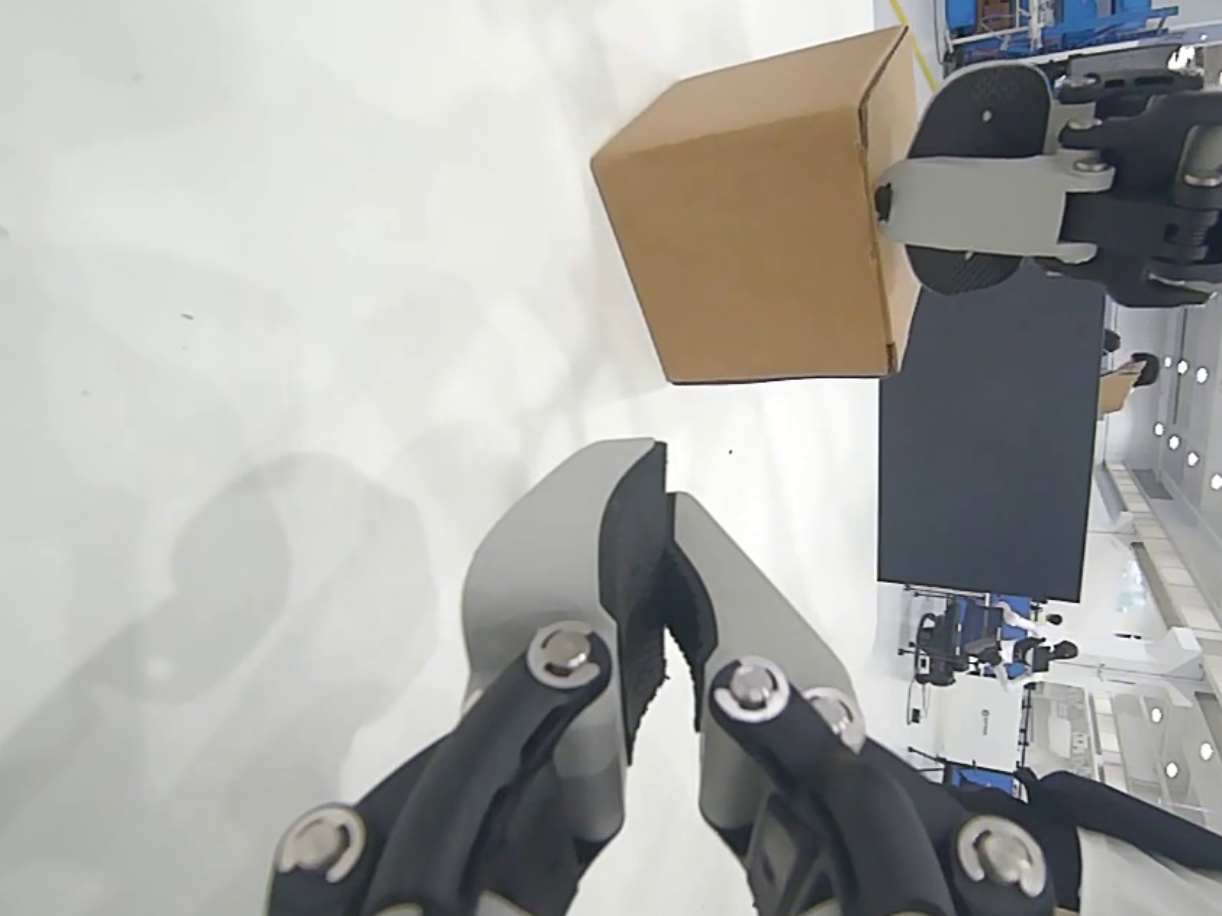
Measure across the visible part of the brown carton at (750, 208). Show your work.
Actual span: about 8.1 cm
Edges: (608, 214), (873, 203)
Span in the image = sqrt((873 - 608)^2 + (214 - 203)^2) = 265 px
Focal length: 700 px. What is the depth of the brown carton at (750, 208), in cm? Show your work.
Distance from the camera = focal length * actual span / span in the image = 700 * 8.1 / 265 = 21.4 cm
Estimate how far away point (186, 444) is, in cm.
11.4
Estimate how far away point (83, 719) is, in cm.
10.1
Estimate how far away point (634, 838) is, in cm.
24.9
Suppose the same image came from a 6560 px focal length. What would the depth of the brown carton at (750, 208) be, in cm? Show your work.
Distance from the camera = focal length * actual span / span in the image = 6560 * 8.1 / 265 = 200.5 cm
